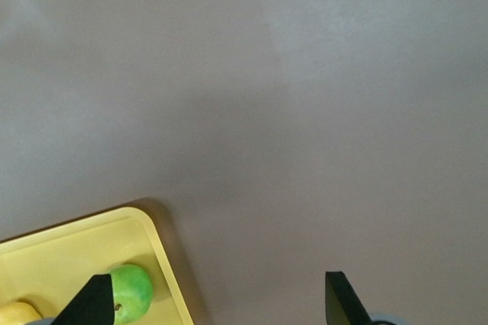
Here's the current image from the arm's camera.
### According to the camera on the gripper, do we move up or down to point at the apple at (130, 279)?
down

### Exercise: find the lateral displacement from the fingertips to the apple at (130, 279). Give it in m. Count right as positive.
-0.144

### Determine the axial distance between the fingertips and the apple at (130, 279). Give it in m.
0.324

